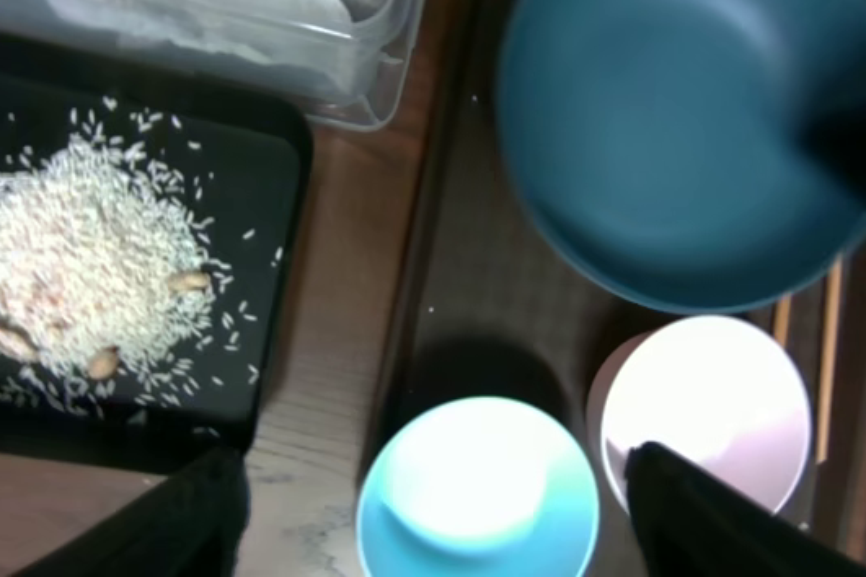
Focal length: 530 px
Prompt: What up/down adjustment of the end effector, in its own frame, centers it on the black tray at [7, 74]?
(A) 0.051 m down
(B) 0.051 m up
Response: (B)

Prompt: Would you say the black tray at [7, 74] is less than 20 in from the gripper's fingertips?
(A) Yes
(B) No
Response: (A)

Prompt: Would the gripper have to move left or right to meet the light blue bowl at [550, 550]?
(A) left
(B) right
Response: (B)

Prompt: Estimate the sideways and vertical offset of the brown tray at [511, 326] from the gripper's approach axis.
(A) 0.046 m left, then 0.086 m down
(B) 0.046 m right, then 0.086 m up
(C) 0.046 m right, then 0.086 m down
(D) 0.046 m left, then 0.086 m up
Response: (C)

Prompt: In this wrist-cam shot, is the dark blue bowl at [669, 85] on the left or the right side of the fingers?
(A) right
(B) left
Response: (A)

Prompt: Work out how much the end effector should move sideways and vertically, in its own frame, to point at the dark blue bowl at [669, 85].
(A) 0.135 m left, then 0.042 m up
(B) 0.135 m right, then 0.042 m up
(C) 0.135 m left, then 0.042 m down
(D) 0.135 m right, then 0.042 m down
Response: (B)

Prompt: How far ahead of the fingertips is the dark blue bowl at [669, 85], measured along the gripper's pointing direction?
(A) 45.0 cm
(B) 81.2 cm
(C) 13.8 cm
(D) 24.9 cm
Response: (D)

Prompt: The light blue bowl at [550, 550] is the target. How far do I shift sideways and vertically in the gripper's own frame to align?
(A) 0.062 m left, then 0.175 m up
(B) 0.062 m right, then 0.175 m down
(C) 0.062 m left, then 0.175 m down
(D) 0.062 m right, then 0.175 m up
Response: (B)

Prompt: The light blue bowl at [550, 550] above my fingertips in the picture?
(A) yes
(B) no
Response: (B)

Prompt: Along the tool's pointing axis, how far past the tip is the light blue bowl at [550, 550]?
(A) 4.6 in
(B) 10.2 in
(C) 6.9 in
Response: (A)

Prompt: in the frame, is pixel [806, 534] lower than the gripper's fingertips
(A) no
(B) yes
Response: (B)

